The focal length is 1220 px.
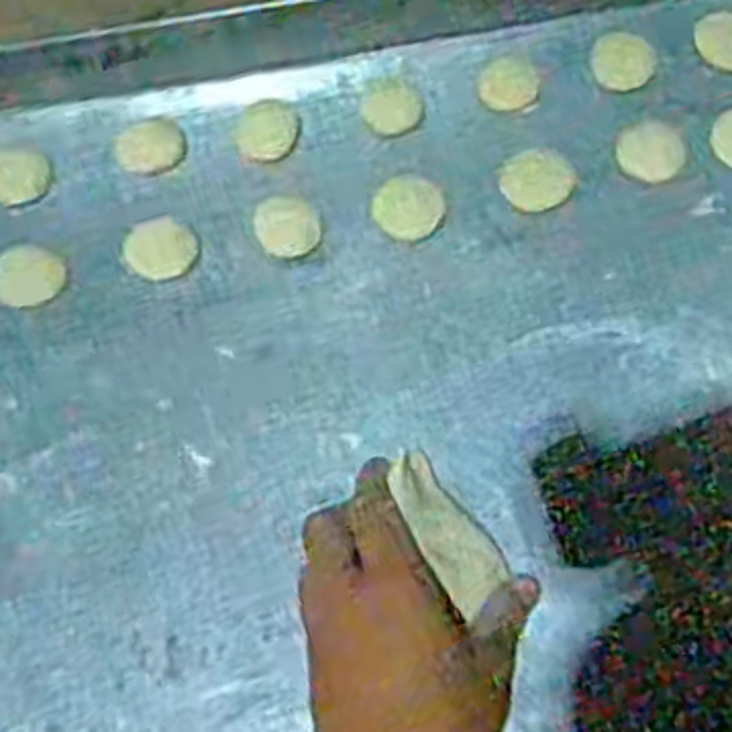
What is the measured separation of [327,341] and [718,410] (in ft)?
0.663

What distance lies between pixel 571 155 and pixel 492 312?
0.103 m

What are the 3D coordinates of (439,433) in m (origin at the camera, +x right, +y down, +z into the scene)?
(0.037, 0.033, 0.609)

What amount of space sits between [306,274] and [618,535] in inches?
8.26

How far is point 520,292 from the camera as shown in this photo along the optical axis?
63.2cm

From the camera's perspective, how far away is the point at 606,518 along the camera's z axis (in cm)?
59.5

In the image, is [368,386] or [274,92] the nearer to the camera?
[368,386]

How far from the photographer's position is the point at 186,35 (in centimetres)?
68.9

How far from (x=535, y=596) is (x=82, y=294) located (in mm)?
279

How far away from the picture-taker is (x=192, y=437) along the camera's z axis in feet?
2.042

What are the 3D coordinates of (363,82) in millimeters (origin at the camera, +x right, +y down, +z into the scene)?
(-1, -157, 676)

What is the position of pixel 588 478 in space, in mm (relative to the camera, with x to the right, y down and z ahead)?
(111, 56, 603)

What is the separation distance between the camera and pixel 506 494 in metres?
0.603

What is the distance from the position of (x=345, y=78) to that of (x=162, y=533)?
0.874 feet

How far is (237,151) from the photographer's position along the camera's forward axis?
67.2 centimetres

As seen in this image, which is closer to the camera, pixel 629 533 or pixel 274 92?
pixel 629 533

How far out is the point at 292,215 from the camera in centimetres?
65.6

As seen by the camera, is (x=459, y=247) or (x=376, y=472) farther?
(x=459, y=247)

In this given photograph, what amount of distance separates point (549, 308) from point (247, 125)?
7.73 inches

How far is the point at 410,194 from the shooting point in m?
0.650

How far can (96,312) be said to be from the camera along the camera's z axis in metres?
0.646
